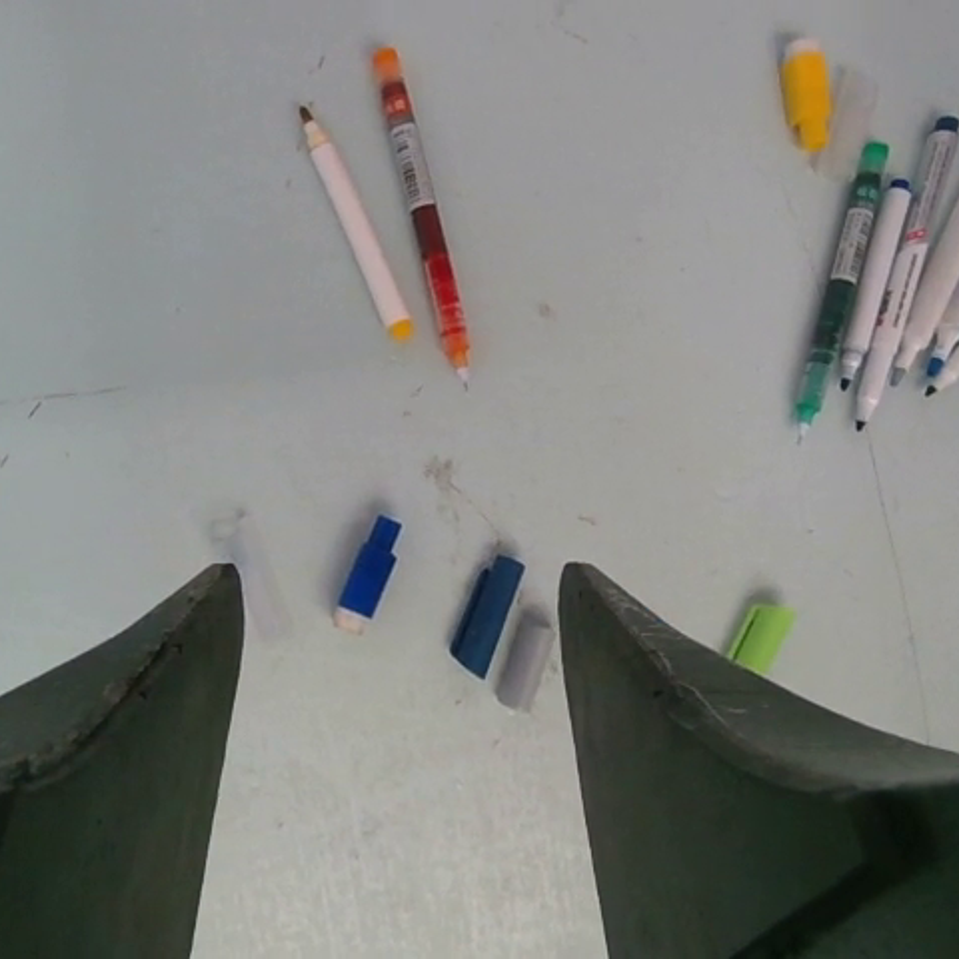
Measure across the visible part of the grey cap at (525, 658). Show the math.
Real span ≈ 3.8 cm
Edge pixels: (510, 709), (542, 605)
Span in pixels = √((542 − 510)² + (709 − 605)²) = 109 px
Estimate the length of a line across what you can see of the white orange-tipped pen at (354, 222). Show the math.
Real span ≈ 8.8 cm
Edge pixels: (304, 107), (405, 338)
Span in pixels = √((405 − 304)² + (338 − 107)²) = 252 px
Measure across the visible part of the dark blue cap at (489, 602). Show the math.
Real span ≈ 4.1 cm
Edge pixels: (466, 669), (506, 554)
Span in pixels = √((506 − 466)² + (669 − 554)²) = 122 px
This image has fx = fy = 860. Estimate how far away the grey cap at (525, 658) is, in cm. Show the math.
Depth = focal length × real span / span in pixels = 860 × 3.8 / 109 = 30.0 cm
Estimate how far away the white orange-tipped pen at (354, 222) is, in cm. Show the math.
Depth = focal length × real span / span in pixels = 860 × 8.8 / 252 = 30.0 cm
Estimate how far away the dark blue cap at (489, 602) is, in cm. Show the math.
Depth = focal length × real span / span in pixels = 860 × 4.1 / 122 = 28.9 cm
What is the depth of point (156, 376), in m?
0.289
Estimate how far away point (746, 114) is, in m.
0.331
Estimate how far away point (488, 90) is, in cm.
31.5
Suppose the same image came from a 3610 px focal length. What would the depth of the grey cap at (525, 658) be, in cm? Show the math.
Depth = focal length × real span / span in pixels = 3610 × 3.8 / 109 = 125.9 cm
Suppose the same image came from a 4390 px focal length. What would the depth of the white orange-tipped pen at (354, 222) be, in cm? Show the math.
Depth = focal length × real span / span in pixels = 4390 × 8.8 / 252 = 153.3 cm
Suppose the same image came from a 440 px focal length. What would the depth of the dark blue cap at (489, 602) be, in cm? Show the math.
Depth = focal length × real span / span in pixels = 440 × 4.1 / 122 = 14.8 cm
